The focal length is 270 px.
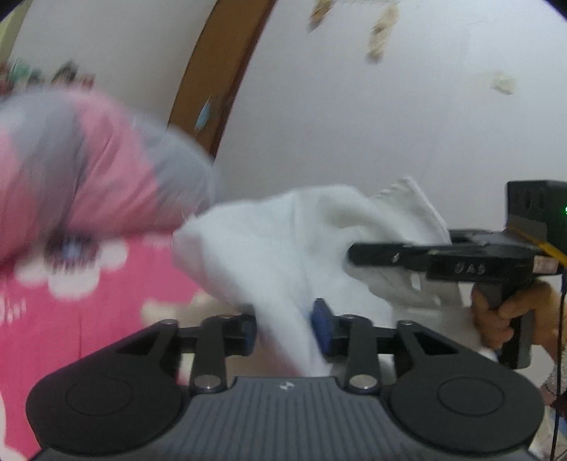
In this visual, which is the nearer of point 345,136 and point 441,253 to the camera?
point 441,253

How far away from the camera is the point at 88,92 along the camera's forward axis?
31.9cm

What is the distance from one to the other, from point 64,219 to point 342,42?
51.34 inches

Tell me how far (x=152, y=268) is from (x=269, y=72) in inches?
51.80

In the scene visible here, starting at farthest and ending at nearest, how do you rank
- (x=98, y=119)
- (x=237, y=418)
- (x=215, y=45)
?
(x=215, y=45) → (x=98, y=119) → (x=237, y=418)

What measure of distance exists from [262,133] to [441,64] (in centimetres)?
96.5

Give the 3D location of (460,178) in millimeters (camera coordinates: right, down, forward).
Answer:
(640, -240, 799)

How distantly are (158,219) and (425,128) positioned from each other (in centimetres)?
95.6

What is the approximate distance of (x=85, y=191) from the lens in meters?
0.35

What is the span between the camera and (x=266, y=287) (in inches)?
4.51

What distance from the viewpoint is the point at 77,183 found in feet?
1.08

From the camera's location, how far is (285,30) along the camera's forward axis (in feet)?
3.80

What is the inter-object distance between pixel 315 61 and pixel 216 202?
97.7 centimetres

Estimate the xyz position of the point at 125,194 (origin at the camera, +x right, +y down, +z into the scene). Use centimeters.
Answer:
(-29.2, -9.0, 41.5)

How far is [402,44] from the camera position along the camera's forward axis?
81.8cm

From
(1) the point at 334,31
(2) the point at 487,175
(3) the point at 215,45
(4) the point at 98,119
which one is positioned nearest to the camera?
(4) the point at 98,119

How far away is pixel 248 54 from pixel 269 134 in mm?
622

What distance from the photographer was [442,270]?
13.8 centimetres

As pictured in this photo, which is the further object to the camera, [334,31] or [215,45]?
[215,45]

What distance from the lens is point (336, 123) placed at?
1076 mm

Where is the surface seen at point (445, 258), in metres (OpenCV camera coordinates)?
(0.094, 0.009, 0.136)

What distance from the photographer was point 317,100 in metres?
1.11

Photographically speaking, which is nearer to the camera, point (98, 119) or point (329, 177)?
point (98, 119)
